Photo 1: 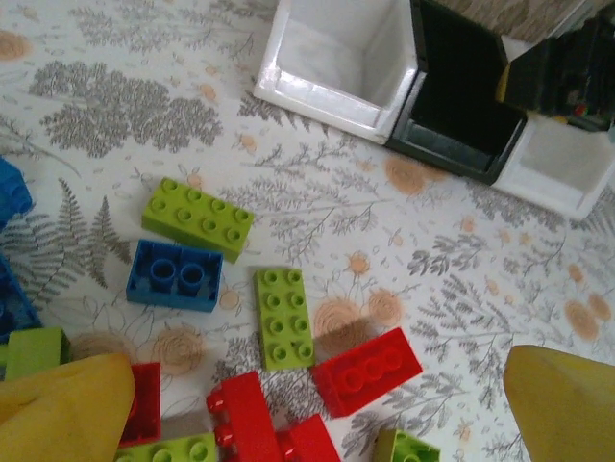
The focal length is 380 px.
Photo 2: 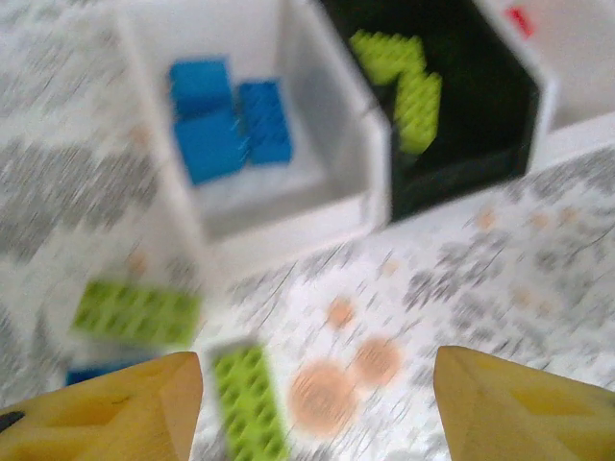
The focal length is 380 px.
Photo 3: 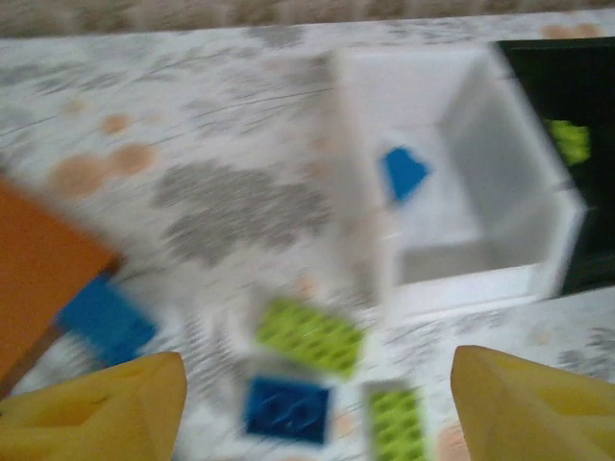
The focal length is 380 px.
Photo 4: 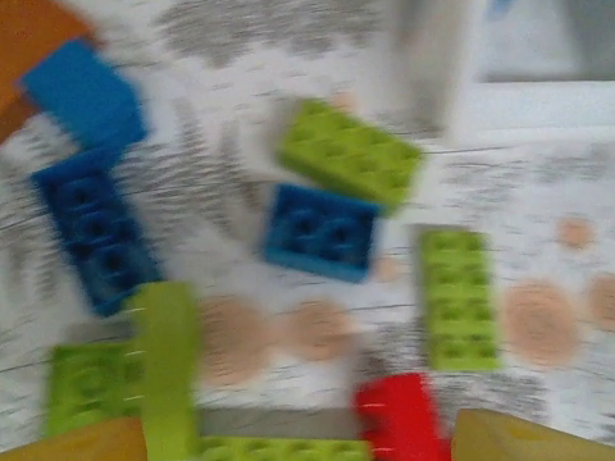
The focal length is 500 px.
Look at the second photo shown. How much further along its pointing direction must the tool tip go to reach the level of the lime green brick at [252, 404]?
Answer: 0.076 m along the approach axis.
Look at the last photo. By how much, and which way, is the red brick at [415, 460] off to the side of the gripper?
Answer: It's 0.043 m right.
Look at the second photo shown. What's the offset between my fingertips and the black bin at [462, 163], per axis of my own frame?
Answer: Shift 0.099 m right, 0.003 m up and 0.175 m forward.
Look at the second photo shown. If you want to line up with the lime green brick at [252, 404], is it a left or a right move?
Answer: Should be left.
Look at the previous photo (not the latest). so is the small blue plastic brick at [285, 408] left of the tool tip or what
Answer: yes
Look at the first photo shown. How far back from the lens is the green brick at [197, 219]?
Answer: Around 0.234 m.
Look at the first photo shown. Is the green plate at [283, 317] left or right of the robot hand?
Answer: Left, that's it.
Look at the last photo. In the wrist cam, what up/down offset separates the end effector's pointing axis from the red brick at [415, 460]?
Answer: Offset is 0.072 m down.
